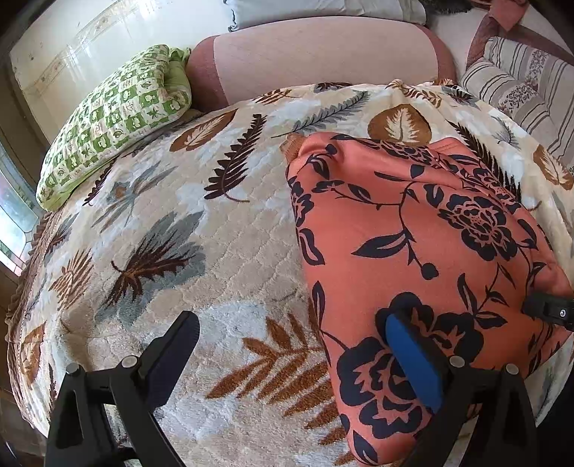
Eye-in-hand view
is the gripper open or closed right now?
The gripper looks open, with its fingers spread apart.

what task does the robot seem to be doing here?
handling a floral cloth on a bed

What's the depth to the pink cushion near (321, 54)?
44.1 centimetres

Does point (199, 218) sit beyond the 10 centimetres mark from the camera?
yes

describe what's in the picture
Black gripper fingers reach over a bed with a leaf-print quilt, an orange-red cloth with dark floral print on the right, and several pillows and cushions around the far edges.

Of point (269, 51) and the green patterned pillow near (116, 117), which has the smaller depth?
the green patterned pillow near (116, 117)

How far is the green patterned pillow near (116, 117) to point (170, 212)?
33.9 centimetres

